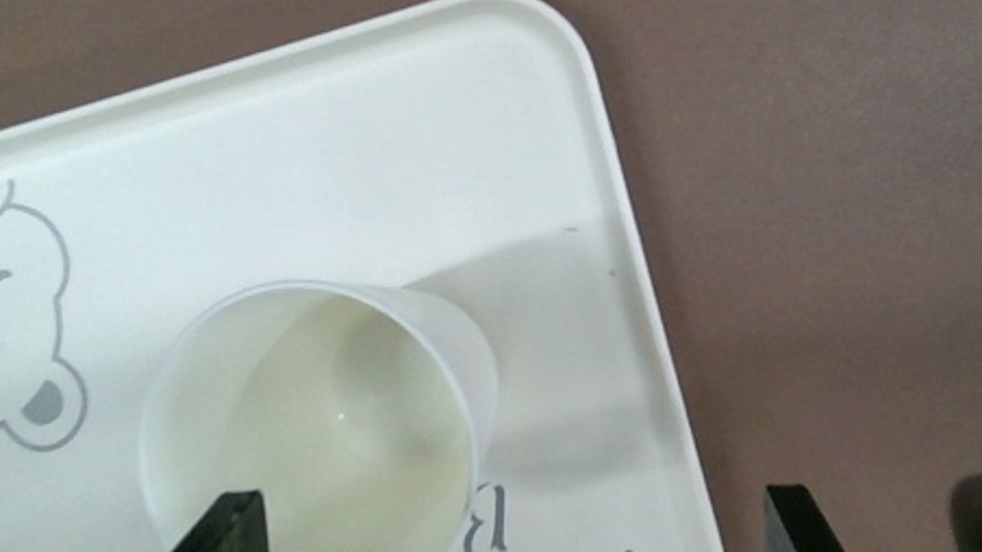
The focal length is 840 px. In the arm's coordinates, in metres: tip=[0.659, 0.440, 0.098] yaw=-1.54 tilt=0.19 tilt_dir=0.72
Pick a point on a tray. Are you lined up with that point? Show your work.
Tray: pixel (422, 146)
Going straight down, the gripper lands at: (570, 397)
Gap right in the picture: about -0.046 m
Gap up in the picture: about 0.077 m
Picture right, in the arm's axes = (cos(yaw), sin(yaw)) = (cos(-1.54), sin(-1.54)) = (0.031, -1.000)
Picture up, in the arm's axes = (-sin(yaw), cos(yaw)) = (1.000, 0.031)
Move = gap right * picture right + gap up * picture up = -0.046 * (0.031, -1.000) + 0.077 * (1.000, 0.031) = (0.076, 0.048) m
New position = tip + move = (0.659, 0.440) + (0.076, 0.048) = (0.735, 0.488) m
Length of the move = sqrt(0.076^2 + 0.048^2) = 0.090 m
Lined up (within 0.02 m)? 0.090 >= 0.02, so no
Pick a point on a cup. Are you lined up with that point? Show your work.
Cup: pixel (326, 396)
Going straight down, the gripper lands at: (570, 397)
Gap right in the picture: about -0.077 m
Gap up in the picture: about -0.001 m
Picture right, in the arm's axes = (cos(yaw), sin(yaw)) = (cos(-1.54), sin(-1.54)) = (0.031, -1.000)
Picture up, in the arm's axes = (-sin(yaw), cos(yaw)) = (1.000, 0.031)
Move = gap right * picture right + gap up * picture up = -0.077 * (0.031, -1.000) + (-0.001) * (1.000, 0.031) = (-0.003, 0.077) m
New position = tip + move = (0.659, 0.440) + (-0.003, 0.077) = (0.656, 0.517) m
Length of the move = sqrt((-0.003)^2 + 0.077^2) = 0.077 m
Lined up (within 0.02 m)? 0.077 >= 0.02, so no
